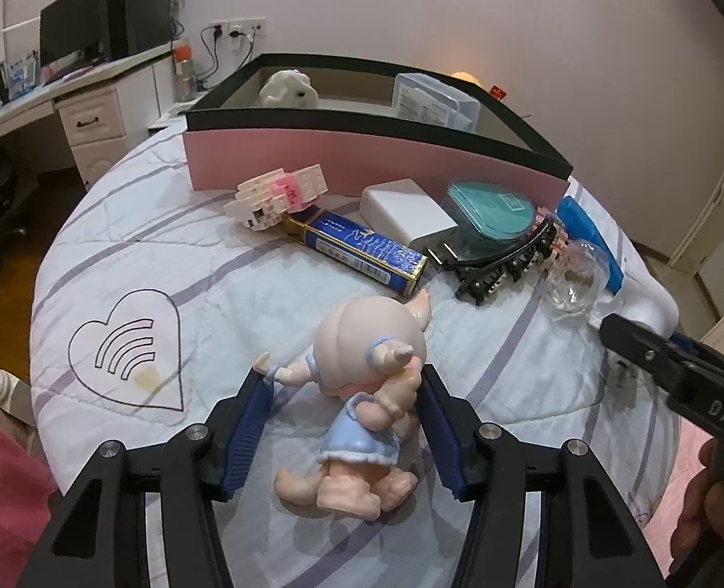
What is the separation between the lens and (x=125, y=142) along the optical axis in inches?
28.96

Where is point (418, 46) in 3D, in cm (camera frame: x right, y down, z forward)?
(25.8, -102.0, 98.4)

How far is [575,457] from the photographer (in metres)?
0.058

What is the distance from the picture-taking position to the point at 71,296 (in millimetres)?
116

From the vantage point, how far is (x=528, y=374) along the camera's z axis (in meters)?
0.139

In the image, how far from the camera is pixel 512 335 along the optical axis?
15.3 cm

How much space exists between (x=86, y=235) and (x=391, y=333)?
0.655 ft

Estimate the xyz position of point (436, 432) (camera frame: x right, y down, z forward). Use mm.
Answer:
(22, 40, 84)

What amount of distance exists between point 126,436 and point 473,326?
167 millimetres

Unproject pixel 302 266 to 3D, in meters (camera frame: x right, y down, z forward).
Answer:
(-0.030, -0.014, 0.158)

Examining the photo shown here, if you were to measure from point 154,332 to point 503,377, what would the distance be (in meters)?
0.164

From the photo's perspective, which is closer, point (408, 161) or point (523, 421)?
point (523, 421)

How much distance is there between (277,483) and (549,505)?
0.277ft

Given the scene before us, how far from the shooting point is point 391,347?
91 mm

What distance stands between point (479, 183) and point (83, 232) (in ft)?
0.889

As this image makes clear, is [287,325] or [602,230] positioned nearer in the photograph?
[287,325]

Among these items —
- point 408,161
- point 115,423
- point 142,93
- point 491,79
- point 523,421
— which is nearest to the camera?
point 115,423

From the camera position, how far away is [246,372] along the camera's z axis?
0.117 meters

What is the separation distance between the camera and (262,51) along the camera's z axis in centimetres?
96.5

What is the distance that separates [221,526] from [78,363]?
3.88 inches

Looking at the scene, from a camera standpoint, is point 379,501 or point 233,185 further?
point 233,185

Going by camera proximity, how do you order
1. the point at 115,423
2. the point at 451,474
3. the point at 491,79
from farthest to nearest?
1. the point at 491,79
2. the point at 115,423
3. the point at 451,474

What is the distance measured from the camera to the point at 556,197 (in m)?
0.208
